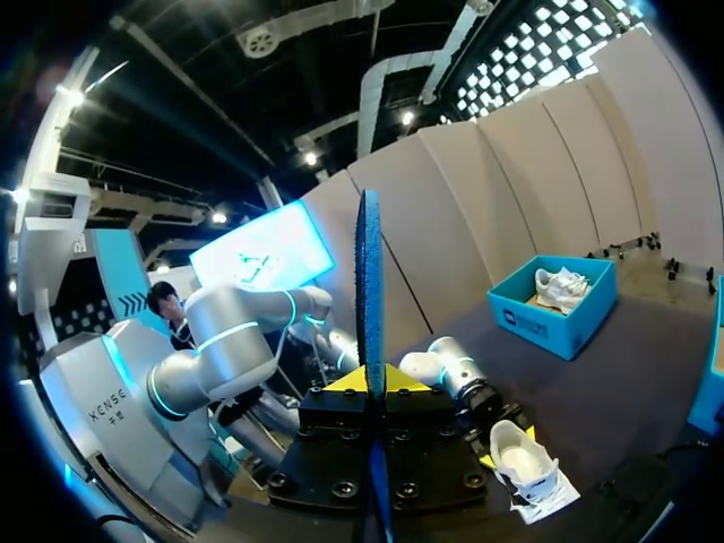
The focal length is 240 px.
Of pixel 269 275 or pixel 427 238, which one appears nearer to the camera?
pixel 269 275

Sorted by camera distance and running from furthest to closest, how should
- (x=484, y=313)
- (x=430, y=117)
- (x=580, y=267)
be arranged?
(x=430, y=117), (x=484, y=313), (x=580, y=267)

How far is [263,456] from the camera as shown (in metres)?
0.999

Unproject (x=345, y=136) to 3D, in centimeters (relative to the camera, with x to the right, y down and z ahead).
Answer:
(-81.8, -353.7, 515.6)

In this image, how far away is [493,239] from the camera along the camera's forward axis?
1916mm

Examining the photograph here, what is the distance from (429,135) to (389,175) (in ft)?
1.636

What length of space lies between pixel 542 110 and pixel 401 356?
257.9 cm

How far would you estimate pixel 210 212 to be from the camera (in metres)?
4.758

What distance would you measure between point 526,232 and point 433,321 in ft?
4.402

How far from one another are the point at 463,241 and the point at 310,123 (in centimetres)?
452.0

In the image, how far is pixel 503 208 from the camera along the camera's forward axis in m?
1.964

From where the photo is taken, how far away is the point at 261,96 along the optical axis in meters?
2.859

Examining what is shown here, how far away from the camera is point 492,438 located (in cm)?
32.0

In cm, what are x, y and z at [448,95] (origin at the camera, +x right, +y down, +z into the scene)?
(166.9, -434.6, 426.4)

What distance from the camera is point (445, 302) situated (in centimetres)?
203.0

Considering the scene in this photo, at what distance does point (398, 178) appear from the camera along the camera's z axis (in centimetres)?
182.3

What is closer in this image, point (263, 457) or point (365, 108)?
point (263, 457)

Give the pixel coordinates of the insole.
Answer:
(369, 294)
